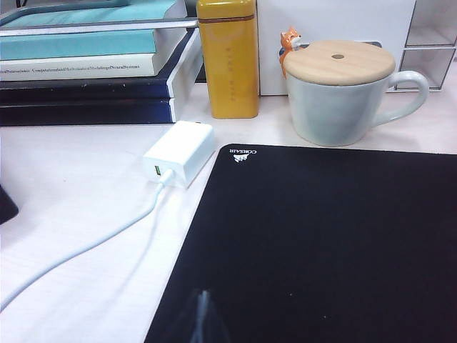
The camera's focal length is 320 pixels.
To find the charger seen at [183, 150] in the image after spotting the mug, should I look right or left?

left

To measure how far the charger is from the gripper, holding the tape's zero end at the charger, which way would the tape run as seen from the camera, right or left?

right

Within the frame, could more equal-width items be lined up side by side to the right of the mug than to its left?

no

